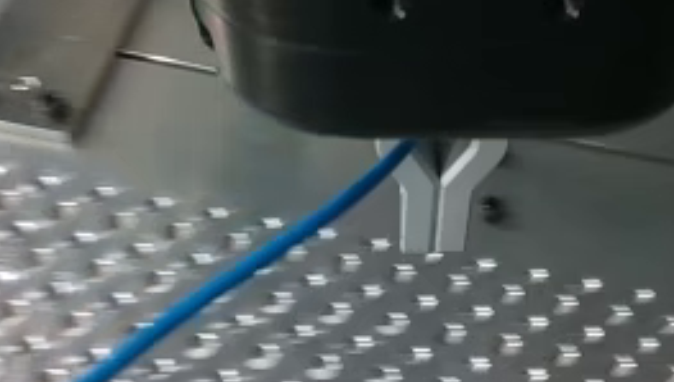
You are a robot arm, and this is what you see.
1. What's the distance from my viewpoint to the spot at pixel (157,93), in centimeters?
31.6 cm.
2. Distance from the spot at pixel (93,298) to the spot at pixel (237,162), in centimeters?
7.4 cm.
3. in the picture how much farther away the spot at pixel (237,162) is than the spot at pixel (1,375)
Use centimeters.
5.9 cm.
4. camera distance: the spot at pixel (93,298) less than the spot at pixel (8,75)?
Yes.
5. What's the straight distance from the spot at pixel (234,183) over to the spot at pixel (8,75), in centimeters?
9.7 cm.
